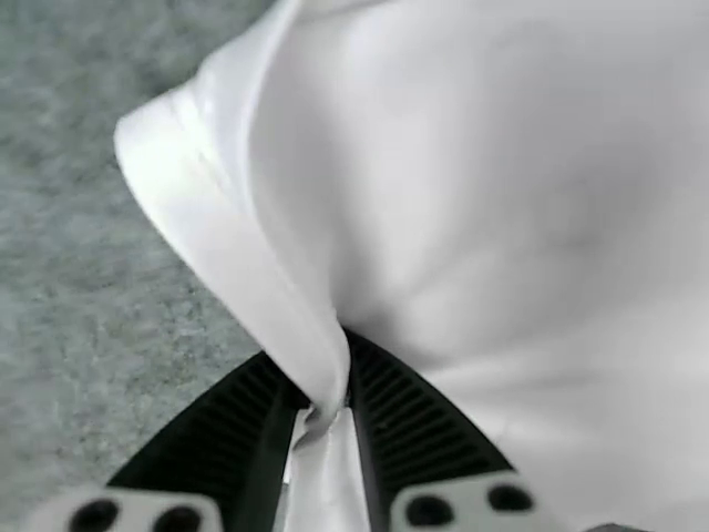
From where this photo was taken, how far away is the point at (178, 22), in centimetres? 8.5 centimeters
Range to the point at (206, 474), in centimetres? 8.3 centimeters
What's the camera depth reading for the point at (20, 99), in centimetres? 8.9 centimeters
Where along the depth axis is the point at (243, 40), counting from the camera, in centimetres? 8.7 centimeters
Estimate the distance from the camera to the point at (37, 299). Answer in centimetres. 10.7 centimeters
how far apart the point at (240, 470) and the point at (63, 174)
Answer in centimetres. 6.3 centimeters
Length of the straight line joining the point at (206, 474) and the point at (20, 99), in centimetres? 7.3 centimeters
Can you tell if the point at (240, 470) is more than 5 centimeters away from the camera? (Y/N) Y
